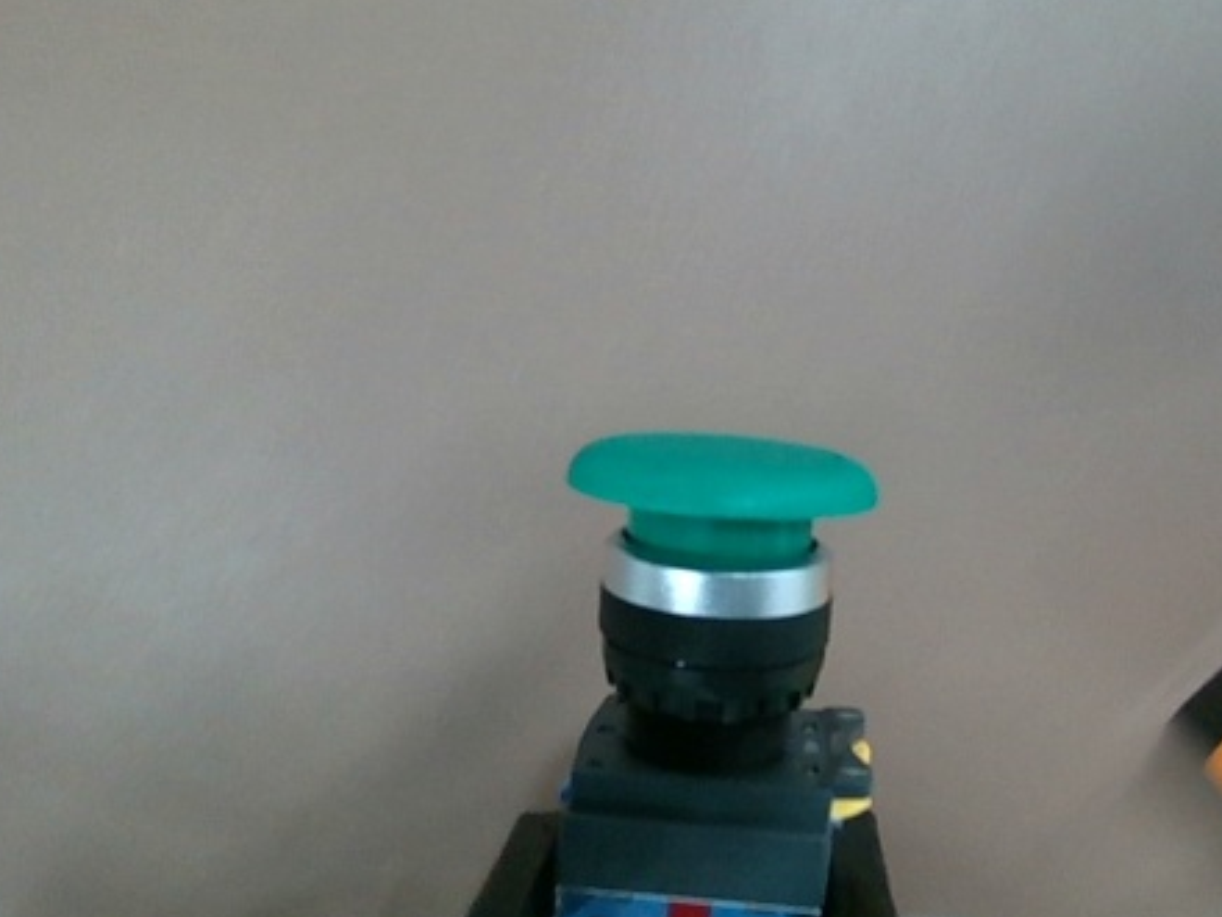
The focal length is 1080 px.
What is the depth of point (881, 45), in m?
0.328
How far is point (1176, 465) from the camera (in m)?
0.359
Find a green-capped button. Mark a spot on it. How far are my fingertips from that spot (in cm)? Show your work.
Where the fingertips would meet: at (694, 865), depth ≈ 16.4 cm
Green-capped button: at (717, 504), depth ≈ 13.7 cm
Ahead = object depth - fingertip depth = 13.7 - 16.4 = -2.7 cm
Right of the fingertips ≈ 0.5 cm
Down from the fingertips ≈ -5.6 cm
Distance = sqrt(ahead^2 + right^2 + down^2) = sqrt((-2.7)^2 + 0.5^2 + (-5.6)^2) = 6.2 cm
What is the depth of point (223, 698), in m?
0.365
